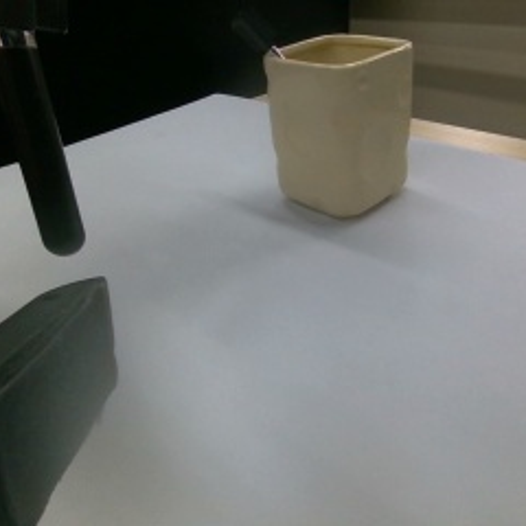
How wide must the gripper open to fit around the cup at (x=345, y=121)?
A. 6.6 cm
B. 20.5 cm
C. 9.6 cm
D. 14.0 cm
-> C
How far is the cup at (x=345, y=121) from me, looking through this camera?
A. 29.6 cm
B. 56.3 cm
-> A
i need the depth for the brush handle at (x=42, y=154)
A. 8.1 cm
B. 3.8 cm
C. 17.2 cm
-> C
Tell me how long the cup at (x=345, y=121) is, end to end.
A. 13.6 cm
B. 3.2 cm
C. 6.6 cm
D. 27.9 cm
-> A
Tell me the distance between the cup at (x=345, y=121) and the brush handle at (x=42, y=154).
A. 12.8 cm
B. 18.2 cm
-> B
